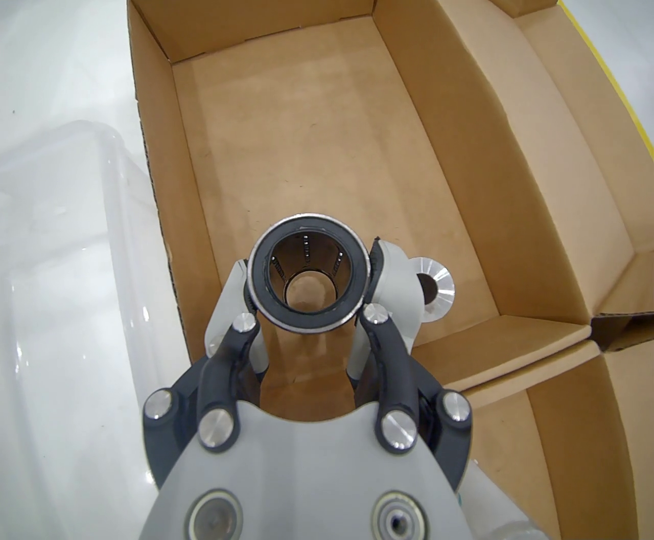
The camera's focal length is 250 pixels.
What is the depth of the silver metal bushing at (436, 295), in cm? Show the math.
True span ≈ 3.4 cm
Edge pixels: (429, 258), (441, 318)
Apparent span = sqrt((441 - 429)^2 + (318 - 258)^2) = 61 px
Distance = focal length * true span / apparent span = 250 * 3.4 / 61 = 13.9 cm
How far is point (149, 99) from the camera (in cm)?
15.6
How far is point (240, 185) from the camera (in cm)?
19.8
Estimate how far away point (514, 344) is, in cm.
13.1
